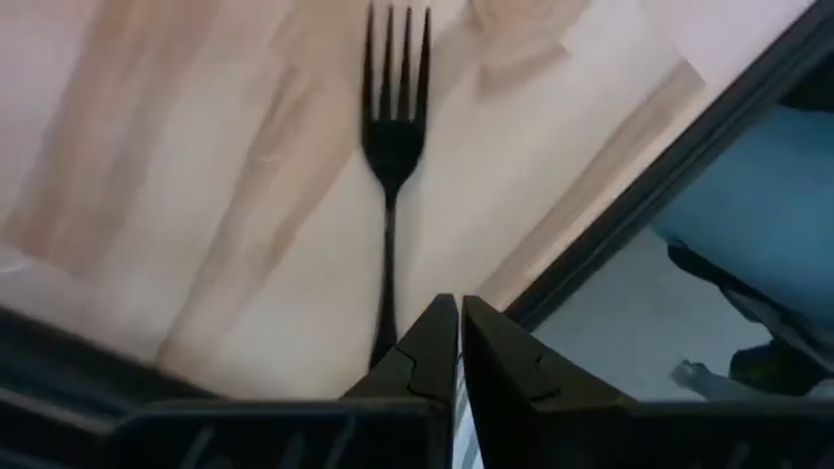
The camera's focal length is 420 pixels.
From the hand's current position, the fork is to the left.
